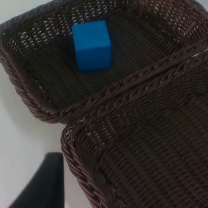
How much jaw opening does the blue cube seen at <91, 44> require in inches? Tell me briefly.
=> Something like 2.0 inches.
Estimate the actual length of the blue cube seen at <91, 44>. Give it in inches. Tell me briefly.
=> 2.8 inches, roughly.
